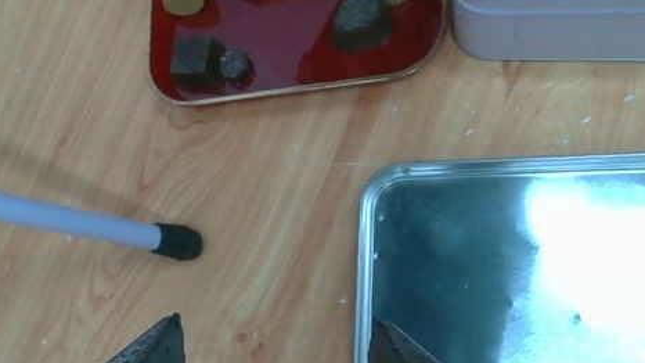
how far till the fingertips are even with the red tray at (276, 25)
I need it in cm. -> Approximately 24.0 cm
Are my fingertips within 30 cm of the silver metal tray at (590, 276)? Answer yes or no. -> Yes
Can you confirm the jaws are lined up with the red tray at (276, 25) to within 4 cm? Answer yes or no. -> No
